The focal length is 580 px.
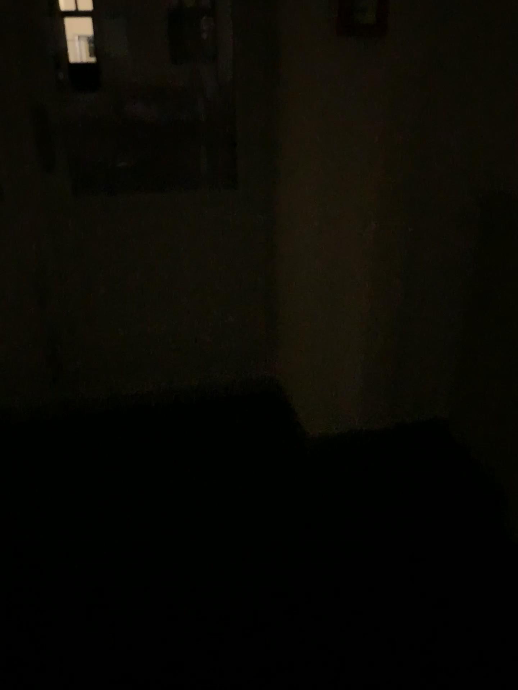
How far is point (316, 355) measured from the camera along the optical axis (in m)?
2.17

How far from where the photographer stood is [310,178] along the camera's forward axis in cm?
192

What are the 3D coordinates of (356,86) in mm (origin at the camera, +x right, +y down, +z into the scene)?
(291, -746, 1729)

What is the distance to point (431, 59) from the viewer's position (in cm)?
174

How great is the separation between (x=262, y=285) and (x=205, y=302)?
25 cm

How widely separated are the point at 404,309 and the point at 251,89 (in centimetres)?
99

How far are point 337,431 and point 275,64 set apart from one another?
138 cm

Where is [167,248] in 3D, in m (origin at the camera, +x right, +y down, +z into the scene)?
(-0.36, -0.35, 2.31)

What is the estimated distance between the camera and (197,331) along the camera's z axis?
250 cm

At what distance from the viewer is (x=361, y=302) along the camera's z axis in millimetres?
2029

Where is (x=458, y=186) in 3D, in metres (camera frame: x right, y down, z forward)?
(0.67, -0.51, 1.94)

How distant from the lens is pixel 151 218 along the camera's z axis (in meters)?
2.24

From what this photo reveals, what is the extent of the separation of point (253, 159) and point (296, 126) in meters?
0.42

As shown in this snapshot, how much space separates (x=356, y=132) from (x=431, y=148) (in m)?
0.27

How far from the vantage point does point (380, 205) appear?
1853 mm

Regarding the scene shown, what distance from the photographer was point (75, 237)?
219 centimetres

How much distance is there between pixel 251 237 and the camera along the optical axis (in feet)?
7.79
